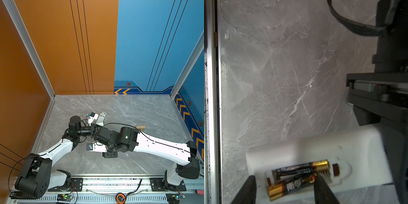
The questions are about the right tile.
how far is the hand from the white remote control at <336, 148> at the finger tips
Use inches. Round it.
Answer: 2 inches
